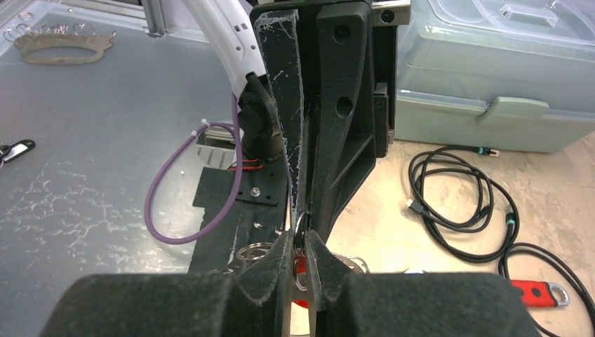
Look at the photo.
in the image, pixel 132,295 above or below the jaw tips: below
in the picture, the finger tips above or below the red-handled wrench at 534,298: above
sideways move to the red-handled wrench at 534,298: right: 2.6 cm
